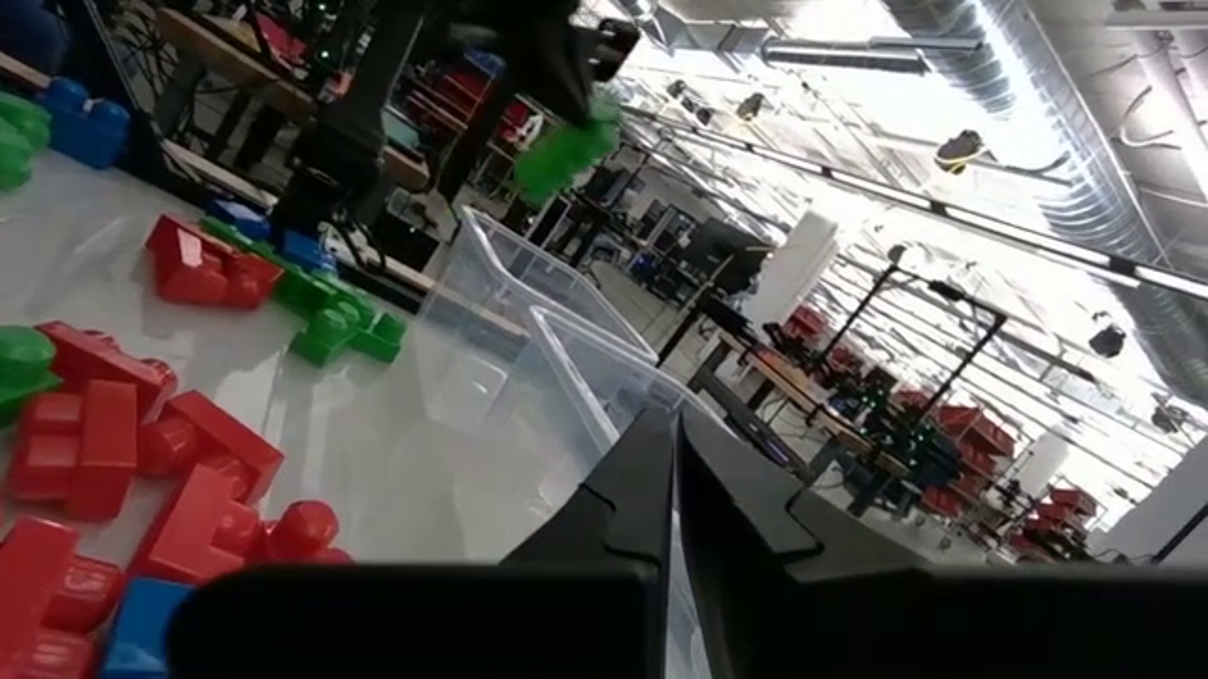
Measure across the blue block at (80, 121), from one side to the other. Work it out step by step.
Actual size ≈ 5.5 cm
Opposite edges: (63, 154), (90, 104)
Size in pixels = √((90 - 63)² + (154 - 104)²) = 57 px
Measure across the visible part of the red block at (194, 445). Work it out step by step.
Actual size ≈ 6.3 cm
Opposite edges: (152, 422), (268, 485)
Size in pixels = √((268 - 152)² + (485 - 422)²) = 132 px
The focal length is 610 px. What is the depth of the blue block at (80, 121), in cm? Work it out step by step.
Depth = focal length · actual size / size in pixels = 610 · 5.5 / 57 = 58.9 cm
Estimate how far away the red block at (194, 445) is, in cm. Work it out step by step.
Depth = focal length · actual size / size in pixels = 610 · 6.3 / 132 = 29.1 cm
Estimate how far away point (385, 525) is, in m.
0.378
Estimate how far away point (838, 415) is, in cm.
357.1
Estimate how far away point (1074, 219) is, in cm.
390.0
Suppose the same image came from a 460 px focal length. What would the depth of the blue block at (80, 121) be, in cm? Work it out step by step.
Depth = focal length · actual size / size in pixels = 460 · 5.5 / 57 = 44.4 cm
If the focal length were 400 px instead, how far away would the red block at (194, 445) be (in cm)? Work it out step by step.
Depth = focal length · actual size / size in pixels = 400 · 6.3 / 132 = 19.1 cm
